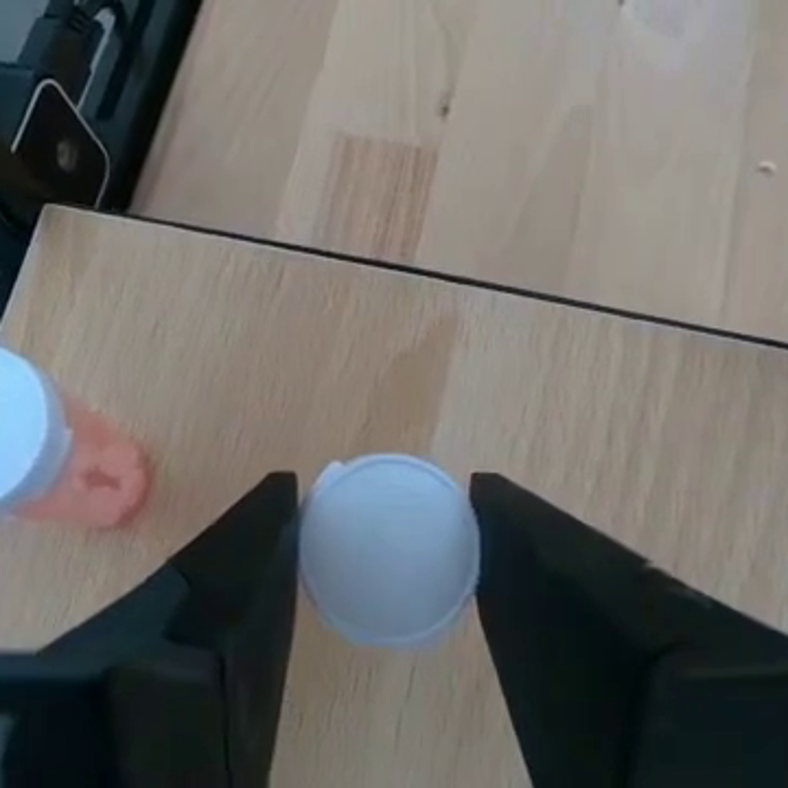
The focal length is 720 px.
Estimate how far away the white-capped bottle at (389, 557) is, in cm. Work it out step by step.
Actual span: about 2.7 cm
Opposite edges: (389, 454), (389, 646)
Span in pixels = 646 - 454 = 192 px
Distance from the camera = focal length * actual span / span in pixels = 720 * 2.7 / 192 = 10.1 cm
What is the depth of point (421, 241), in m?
0.226
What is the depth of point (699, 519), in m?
0.156
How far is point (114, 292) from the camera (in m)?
0.178
